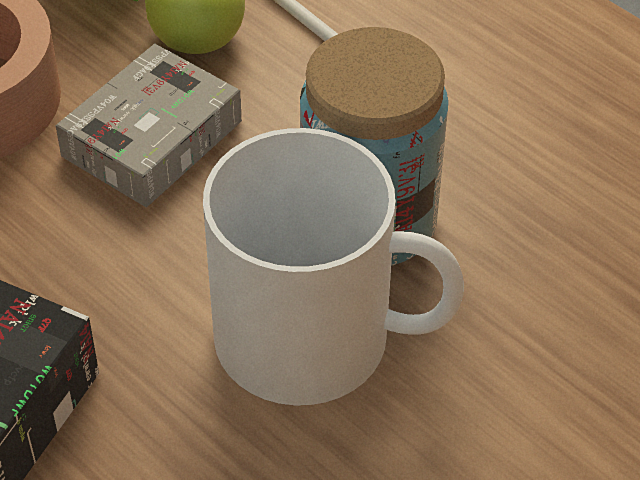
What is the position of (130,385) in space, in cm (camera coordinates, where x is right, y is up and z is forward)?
(-9.6, -7.4, 77.7)

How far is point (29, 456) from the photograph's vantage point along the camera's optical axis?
0.738m

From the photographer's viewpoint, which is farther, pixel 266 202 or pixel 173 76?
pixel 173 76

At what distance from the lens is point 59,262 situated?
82.9 cm

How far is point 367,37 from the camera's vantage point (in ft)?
2.549

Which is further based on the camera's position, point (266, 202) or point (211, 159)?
point (211, 159)

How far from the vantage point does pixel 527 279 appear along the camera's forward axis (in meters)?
0.823

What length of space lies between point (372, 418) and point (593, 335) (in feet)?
0.418

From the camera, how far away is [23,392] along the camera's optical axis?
0.715 metres

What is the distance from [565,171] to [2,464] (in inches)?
14.15

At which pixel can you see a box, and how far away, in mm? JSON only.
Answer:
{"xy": [149, 124], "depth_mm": 859}

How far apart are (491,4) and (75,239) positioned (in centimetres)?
31.1

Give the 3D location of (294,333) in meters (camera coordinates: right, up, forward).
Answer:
(-0.012, -0.044, 0.724)

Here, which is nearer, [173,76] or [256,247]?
[256,247]

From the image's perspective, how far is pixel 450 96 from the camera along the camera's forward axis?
913 millimetres

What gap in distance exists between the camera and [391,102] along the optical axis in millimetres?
747

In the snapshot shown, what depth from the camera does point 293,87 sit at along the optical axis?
917 mm

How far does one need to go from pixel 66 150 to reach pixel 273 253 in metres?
0.145
